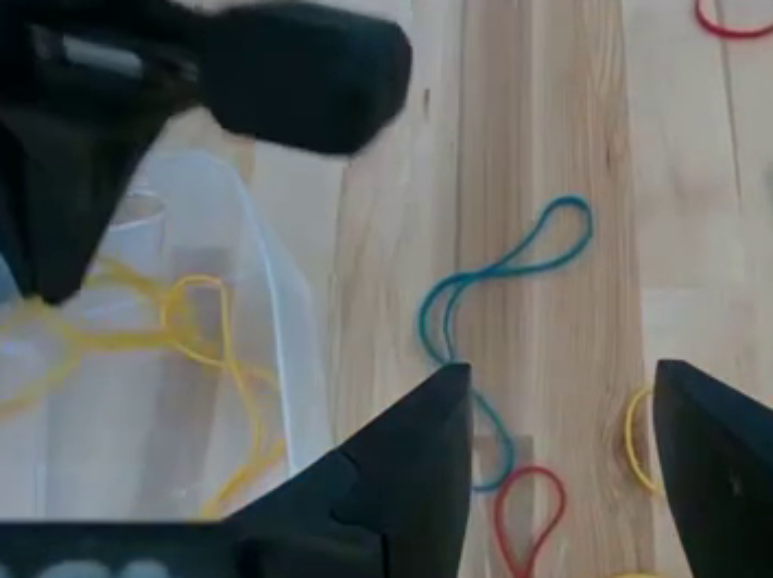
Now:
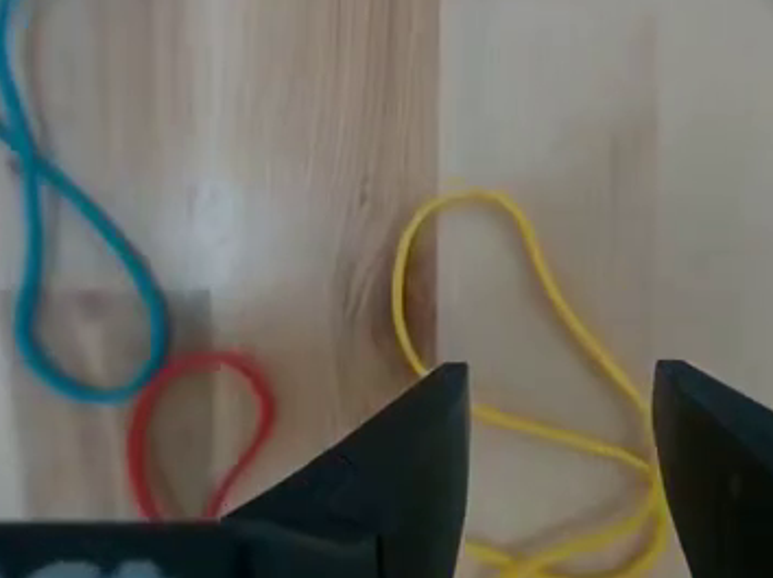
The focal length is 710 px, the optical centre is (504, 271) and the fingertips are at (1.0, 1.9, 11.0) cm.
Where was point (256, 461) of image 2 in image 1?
[556, 528]
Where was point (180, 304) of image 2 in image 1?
[517, 442]
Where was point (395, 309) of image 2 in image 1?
[627, 446]
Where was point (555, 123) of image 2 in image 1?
[704, 351]
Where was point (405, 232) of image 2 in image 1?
[629, 405]
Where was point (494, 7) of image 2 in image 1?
[669, 294]
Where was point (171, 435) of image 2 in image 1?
[513, 510]
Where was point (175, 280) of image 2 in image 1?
[515, 430]
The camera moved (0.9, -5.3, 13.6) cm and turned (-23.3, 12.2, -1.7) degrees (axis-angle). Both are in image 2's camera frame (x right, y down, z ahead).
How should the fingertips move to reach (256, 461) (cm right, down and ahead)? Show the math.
Match in image 1: (556, 528)
Lens distortion: small
With the camera's turn undone = (556, 528) rotated by (23.3, -12.2, 1.7) degrees = (400, 228)
Disparity in y = 228 - 461 = -233 px
Pixels from centre = 228 - 271 = -43 px
Depth = (focal length * move down - pixels from centre * move ahead) / disparity = (710 * (-5.3) - (-43) * 13.6) / (-233) = (-3763 - (-584.8)) / (-233) = -3178.2 / (-233) = 13.6 cm
Right of the camera = (x - centre x) * depth / focal length = (256 - 504) * 13.6 / 710 = -4.8 cm
Down from the camera = (y - centre y) * depth / focal length = (461 - 271) * 13.6 / 710 = 3.6 cm
Offset = (right, down, depth) - fingertips = (-4.8, 3.6, 13.6) - (1.0, 1.9, 11.0) = (-5.8, 1.7, 2.6) cm
Is that point where the fingertips would close? no
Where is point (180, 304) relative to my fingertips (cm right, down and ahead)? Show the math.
Match in image 1: (517, 442)
Lens distortion: small
With the camera's turn undone = (517, 442) rotated by (23.3, -12.2, 1.7) degrees = (362, 146)
Disparity in x = 362 - 180 = 182 px
Pixels from centre = 362 - 504 = -142 px
Depth = (focal length * move right - pixels from centre * move ahead) / disparity = (710 * 0.9 - (-142) * 13.6) / 182 = (639 - (-1931.2)) / 182 = 2570.2 / 182 = 14.1 cm
Right of the camera = (x - centre x) * depth / focal length = (180 - 504) * 14.1 / 710 = -6.4 cm
Down from the camera = (y - centre y) * depth / focal length = (304 - 271) * 14.1 / 710 = 0.7 cm
Offset = (right, down, depth) - fingertips = (-6.4, 0.7, 14.1) - (1.0, 1.9, 11.0) = (-7.4, -1.2, 3.1) cm
Is that point where the fingertips would close? no
